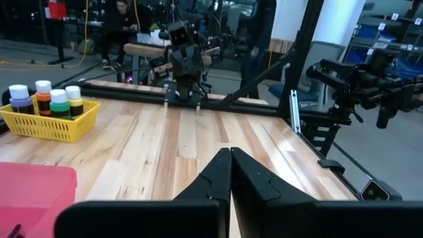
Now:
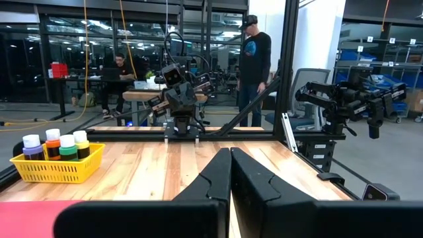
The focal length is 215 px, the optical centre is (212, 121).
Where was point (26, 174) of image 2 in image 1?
[15, 127]
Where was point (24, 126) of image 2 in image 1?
[20, 67]
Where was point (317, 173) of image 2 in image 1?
[318, 159]
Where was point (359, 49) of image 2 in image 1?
[381, 27]
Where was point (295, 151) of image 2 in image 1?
[298, 132]
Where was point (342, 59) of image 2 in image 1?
[359, 36]
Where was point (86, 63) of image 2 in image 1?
[87, 6]
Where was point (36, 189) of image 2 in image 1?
[25, 144]
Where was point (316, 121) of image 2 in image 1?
[320, 99]
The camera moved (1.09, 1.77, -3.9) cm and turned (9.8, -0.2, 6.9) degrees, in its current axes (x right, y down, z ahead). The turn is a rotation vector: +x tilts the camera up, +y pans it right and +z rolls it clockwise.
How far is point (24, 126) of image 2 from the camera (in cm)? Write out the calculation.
Match in image 1: (20, 67)
Lens distortion: small
Without the rotation = (20, 67) rotated by (-9.8, 0.2, -6.9) degrees = (22, 128)
Parallax in x = 22 - 24 = -2 px, too small to triangulate
Depth by eye ≈ 347.3 cm
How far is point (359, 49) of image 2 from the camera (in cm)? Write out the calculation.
Match in image 1: (381, 27)
Lens distortion: small
Without the rotation = (381, 27) rotated by (-9.8, 0.2, -6.9) degrees = (362, 50)
Parallax in x = 362 - 359 = 3 px, too small to triangulate
Depth by eye ≈ 442.7 cm
